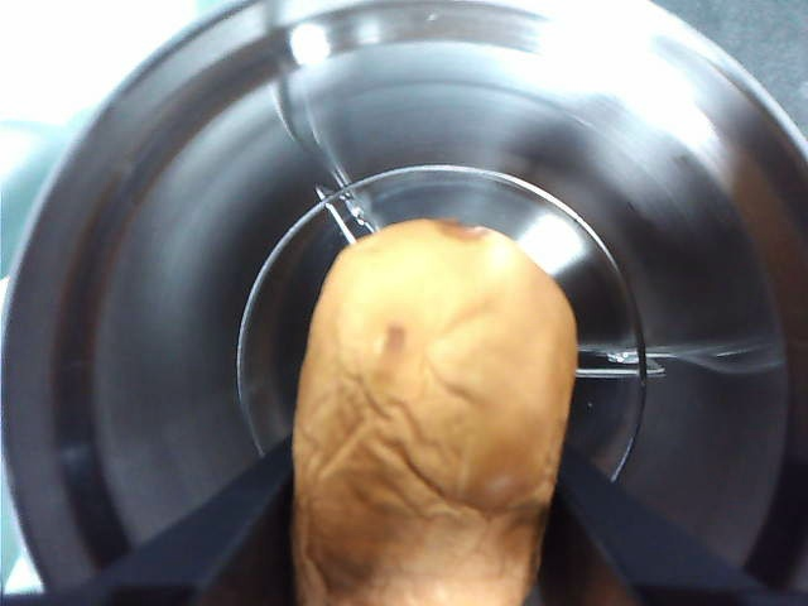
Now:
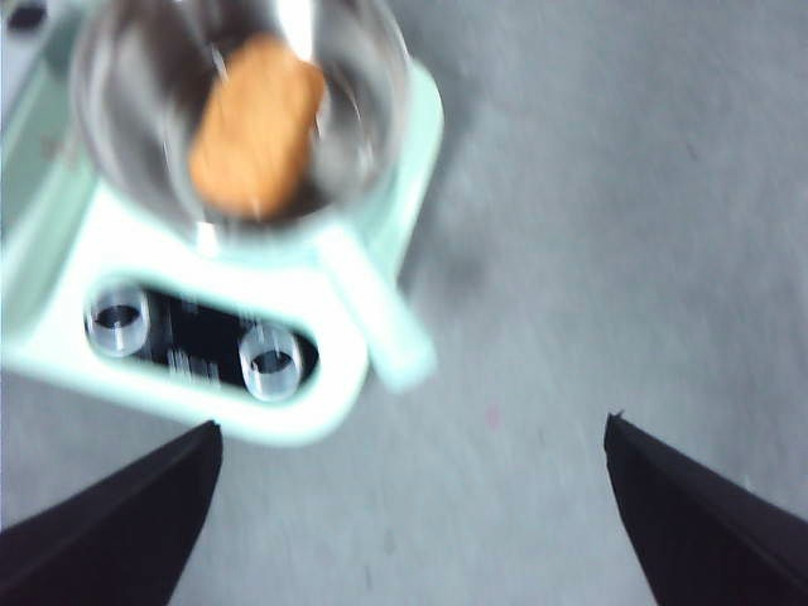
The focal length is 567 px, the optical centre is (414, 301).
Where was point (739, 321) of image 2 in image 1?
out of view
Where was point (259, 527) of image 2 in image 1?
out of view
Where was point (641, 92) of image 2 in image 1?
out of view
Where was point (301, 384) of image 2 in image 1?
out of view
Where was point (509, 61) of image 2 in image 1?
out of view
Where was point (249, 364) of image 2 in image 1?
out of view
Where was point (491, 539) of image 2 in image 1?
out of view
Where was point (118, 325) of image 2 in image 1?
out of view
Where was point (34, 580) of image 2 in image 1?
on the gripper
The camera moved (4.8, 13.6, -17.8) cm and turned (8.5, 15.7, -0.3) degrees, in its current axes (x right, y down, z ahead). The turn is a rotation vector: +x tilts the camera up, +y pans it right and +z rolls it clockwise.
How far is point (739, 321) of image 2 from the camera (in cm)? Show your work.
In image 1: out of view, so can't triangulate
Depth ≈ 43.2 cm
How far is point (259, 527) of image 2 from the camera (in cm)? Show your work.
In image 1: out of view, so can't triangulate
Depth ≈ 37.3 cm
